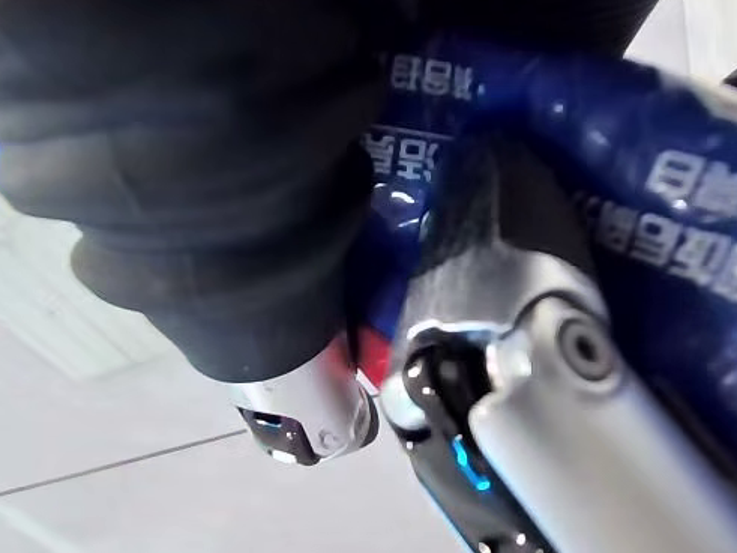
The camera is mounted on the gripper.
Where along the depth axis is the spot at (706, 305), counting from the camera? about 6.1 cm
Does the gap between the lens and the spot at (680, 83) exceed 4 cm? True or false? true
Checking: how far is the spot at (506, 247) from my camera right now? about 5.6 cm
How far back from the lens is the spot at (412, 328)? about 5.6 cm
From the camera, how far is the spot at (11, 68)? about 4.5 cm
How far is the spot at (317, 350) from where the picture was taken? about 9.1 cm
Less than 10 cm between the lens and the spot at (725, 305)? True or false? true
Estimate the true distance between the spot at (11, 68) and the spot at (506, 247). about 5.5 cm
